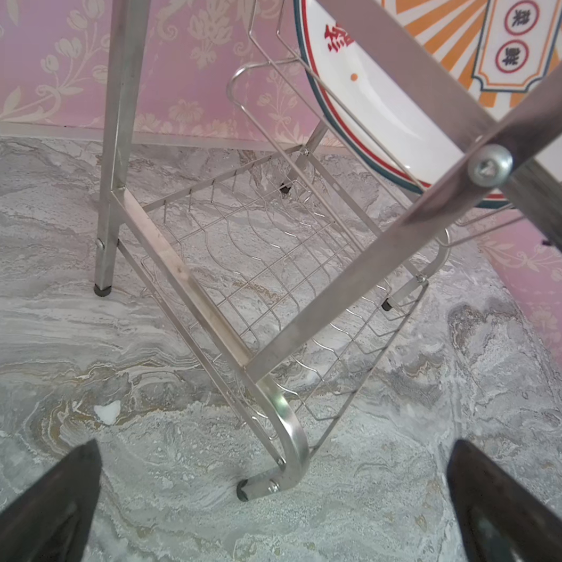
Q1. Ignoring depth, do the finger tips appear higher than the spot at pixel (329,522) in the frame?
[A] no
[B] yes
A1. B

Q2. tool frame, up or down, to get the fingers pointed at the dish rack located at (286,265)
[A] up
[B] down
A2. B

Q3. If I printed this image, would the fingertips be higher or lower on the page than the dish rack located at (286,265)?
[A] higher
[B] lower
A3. B

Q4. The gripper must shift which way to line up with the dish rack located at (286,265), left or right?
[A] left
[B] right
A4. B

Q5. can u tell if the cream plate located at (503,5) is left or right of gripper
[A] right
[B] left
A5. A

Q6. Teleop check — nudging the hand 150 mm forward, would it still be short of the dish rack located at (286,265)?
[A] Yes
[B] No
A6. A

